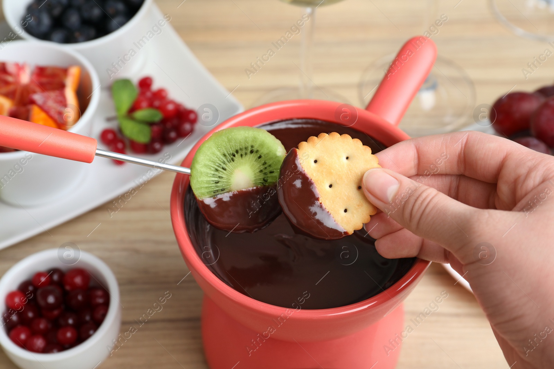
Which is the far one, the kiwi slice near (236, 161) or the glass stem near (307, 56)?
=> glass stem
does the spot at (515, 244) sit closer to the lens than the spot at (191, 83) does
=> yes
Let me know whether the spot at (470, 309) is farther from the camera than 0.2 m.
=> yes
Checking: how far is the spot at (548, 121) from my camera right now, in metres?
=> 0.478
